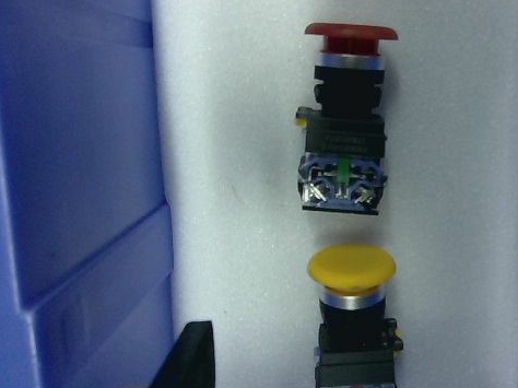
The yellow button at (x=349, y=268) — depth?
Around 21.9 cm.
